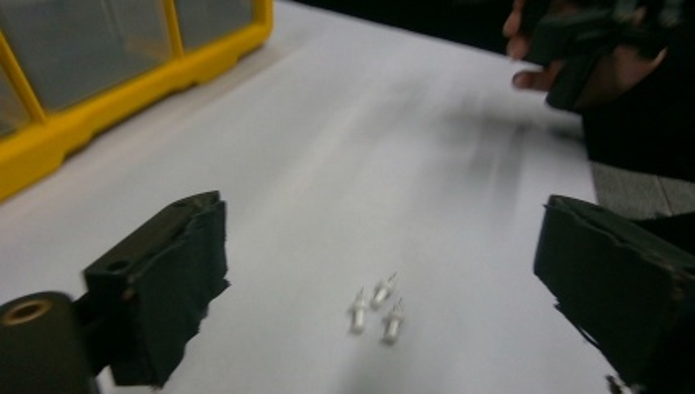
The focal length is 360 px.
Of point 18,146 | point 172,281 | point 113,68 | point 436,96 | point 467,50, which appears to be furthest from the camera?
point 467,50

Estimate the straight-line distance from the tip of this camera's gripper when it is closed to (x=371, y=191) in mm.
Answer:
137

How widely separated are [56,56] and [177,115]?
83mm

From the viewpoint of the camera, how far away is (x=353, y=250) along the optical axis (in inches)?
8.28

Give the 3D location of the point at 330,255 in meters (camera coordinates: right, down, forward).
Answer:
(-0.010, 0.033, 0.206)

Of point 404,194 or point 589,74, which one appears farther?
point 589,74

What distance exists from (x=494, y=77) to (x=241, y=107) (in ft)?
0.976

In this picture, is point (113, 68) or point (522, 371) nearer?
point (522, 371)

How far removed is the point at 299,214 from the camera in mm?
225

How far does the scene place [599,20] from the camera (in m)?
0.194

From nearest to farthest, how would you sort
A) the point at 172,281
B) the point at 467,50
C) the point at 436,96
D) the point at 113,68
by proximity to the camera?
the point at 172,281, the point at 113,68, the point at 436,96, the point at 467,50

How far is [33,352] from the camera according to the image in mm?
50

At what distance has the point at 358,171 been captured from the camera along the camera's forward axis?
10.38 inches

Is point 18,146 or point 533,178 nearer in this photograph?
point 18,146

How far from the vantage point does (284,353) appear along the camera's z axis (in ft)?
0.533

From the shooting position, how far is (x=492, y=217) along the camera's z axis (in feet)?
0.805

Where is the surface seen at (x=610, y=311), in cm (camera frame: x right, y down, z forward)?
(5.3, 2.3, 7.1)

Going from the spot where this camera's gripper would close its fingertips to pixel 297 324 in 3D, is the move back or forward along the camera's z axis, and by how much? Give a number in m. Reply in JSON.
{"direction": "forward", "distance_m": 0.060}

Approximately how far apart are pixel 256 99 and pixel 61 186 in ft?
0.528

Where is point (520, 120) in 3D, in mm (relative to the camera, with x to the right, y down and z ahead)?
(171, -76, 351)

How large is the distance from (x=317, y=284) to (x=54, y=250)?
13.8cm

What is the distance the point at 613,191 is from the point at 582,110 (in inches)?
53.02

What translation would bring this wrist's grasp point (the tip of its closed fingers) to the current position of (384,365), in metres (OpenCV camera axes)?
(0.007, 0.070, 0.051)

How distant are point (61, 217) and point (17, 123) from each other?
0.063 m

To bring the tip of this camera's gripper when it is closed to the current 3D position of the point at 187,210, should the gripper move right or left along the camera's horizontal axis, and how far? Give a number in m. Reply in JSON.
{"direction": "left", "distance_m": 0.046}

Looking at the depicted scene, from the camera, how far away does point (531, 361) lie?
0.573ft

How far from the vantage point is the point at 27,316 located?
5.7cm
